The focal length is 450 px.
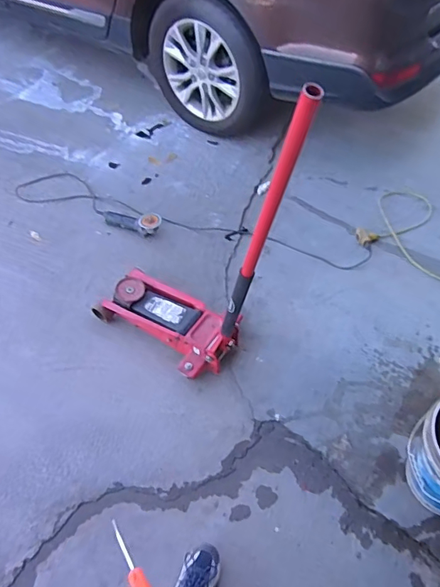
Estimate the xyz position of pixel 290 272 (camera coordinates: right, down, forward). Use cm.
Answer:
(29.4, -7.5, 188.0)

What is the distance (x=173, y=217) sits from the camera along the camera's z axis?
214.5cm

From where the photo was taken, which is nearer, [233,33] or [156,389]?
[156,389]

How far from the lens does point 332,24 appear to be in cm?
191.6

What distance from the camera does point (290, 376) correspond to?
1615 millimetres

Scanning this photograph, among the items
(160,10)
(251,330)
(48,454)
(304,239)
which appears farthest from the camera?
(160,10)

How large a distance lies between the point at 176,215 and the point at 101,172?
0.515 meters

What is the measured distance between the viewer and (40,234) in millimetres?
2153

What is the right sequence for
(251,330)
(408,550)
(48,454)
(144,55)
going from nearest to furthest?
(408,550)
(48,454)
(251,330)
(144,55)

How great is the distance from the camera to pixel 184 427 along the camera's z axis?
1534 mm

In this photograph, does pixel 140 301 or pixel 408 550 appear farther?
pixel 140 301

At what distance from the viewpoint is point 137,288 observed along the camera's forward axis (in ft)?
5.785

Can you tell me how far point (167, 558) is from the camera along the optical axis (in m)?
1.271

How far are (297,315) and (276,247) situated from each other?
0.341m

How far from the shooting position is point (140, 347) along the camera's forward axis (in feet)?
5.650

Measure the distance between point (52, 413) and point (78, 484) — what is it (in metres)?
0.276

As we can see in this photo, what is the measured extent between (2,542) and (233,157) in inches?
77.33

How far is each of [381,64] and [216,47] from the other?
0.756 meters

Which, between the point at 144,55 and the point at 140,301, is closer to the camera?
the point at 140,301

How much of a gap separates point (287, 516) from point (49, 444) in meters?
0.829

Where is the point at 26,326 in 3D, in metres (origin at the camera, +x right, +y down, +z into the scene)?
(-0.738, 0.139, 1.778)

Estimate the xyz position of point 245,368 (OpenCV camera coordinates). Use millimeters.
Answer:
(98, 284, 1646)

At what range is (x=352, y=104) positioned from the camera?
2064 mm
